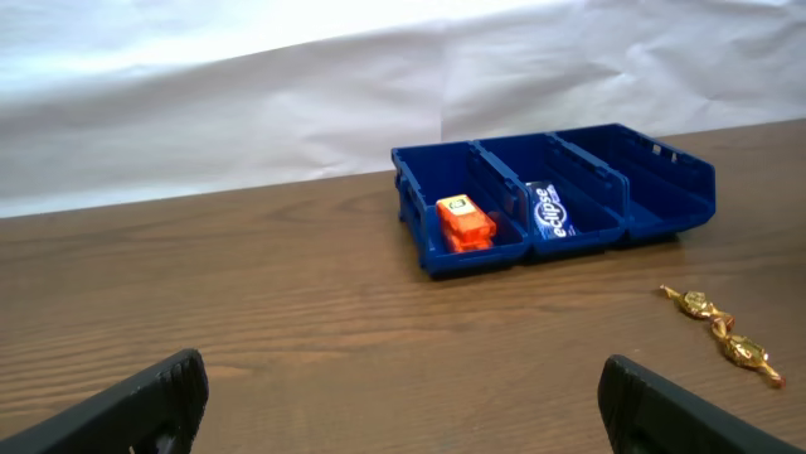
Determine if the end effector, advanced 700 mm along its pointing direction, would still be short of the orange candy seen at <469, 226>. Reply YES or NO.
NO
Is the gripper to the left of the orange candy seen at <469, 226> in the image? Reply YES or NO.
YES
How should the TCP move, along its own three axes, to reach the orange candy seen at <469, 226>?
54 mm right, 102 mm down and 289 mm forward
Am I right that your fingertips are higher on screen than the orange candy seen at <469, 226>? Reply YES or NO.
NO
